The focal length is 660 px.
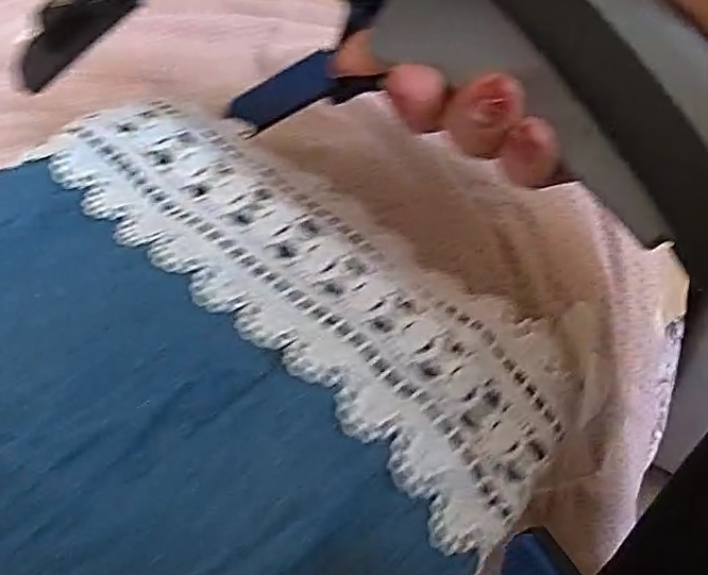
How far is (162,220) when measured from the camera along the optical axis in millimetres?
199

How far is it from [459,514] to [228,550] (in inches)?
2.31

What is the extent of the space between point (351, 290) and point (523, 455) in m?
0.067

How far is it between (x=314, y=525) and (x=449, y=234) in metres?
0.133

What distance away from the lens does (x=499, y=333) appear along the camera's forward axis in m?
0.192

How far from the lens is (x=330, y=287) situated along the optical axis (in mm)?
188

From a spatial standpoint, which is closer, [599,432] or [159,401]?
[159,401]

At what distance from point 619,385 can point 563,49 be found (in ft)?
0.570

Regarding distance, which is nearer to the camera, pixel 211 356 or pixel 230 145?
pixel 211 356

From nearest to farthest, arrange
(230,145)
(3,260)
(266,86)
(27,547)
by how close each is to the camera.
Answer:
(27,547)
(3,260)
(230,145)
(266,86)

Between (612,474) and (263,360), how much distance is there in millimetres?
192

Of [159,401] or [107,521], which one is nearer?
[107,521]

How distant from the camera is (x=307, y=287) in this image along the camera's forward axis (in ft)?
0.615

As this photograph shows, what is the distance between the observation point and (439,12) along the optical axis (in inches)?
5.99

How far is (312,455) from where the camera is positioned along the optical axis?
154 millimetres

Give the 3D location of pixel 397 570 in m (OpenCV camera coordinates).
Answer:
(0.012, 0.065, 0.143)

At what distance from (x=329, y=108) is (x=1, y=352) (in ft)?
0.659

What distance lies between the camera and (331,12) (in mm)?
433

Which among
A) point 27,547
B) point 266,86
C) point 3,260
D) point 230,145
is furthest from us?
point 266,86

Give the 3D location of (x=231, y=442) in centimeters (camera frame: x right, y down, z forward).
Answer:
(-2.9, 3.7, 15.3)

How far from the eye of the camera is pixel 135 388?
0.527 feet

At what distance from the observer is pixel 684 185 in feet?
0.422

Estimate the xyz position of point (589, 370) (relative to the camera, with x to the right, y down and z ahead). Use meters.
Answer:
(0.092, 0.030, 0.241)
